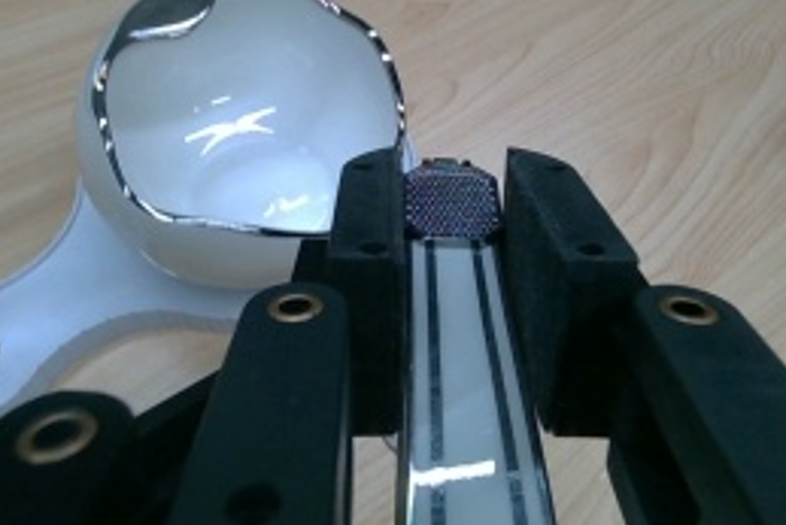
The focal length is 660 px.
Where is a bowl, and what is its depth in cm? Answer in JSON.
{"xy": [244, 92], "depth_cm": 31.5}
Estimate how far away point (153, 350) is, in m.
0.287
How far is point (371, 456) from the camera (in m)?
0.266
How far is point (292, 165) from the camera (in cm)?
31.2
